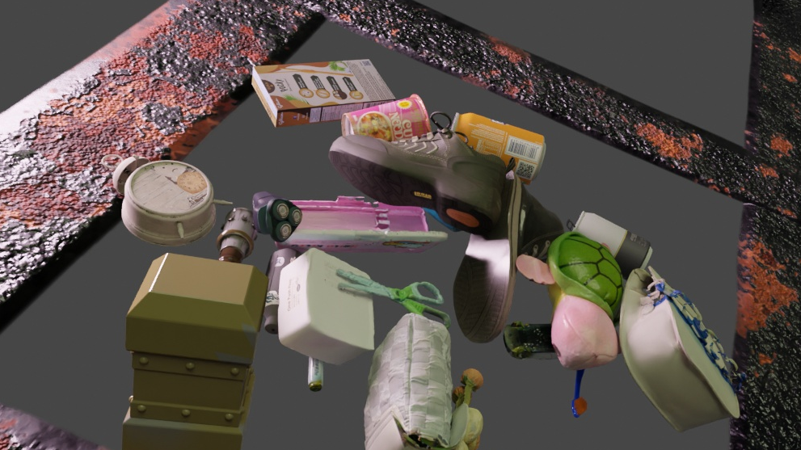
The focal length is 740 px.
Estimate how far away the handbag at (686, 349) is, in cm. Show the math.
Edge pixels: (636, 268), (737, 418)
Physical span across the view ≈ 22.5 cm
Span in pixels = √((737 - 636)² + (418 - 268)²) = 181 px
Depth = focal length × physical span / span in pixels = 740 × 22.5 / 181 = 92.0 cm
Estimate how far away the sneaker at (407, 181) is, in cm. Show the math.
Edge pixels: (330, 146), (506, 212)
Physical span across the view ≈ 23.9 cm
Span in pixels = √((506 - 330)² + (212 - 146)²) = 188 px
Depth = focal length × physical span / span in pixels = 740 × 23.9 / 188 = 94.1 cm
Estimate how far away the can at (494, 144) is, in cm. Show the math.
Edge pixels: (456, 113), (540, 168)
Physical span across the view ≈ 15.2 cm
Span in pixels = √((540 - 456)² + (168 - 113)²) = 100 px
Depth = focal length × physical span / span in pixels = 740 × 15.2 / 100 = 112.5 cm
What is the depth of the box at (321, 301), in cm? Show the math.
Edge pixels: (324, 252), (324, 362)
Physical span across the view ≈ 12.4 cm
Span in pixels = 362 - 252 = 110 px
Depth = focal length × physical span / span in pixels = 740 × 12.4 / 110 = 83.4 cm
